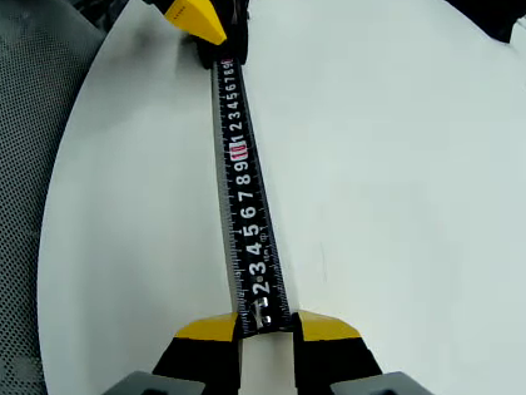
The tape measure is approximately 2.6 cm in width.
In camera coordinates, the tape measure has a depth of 13.1 cm.
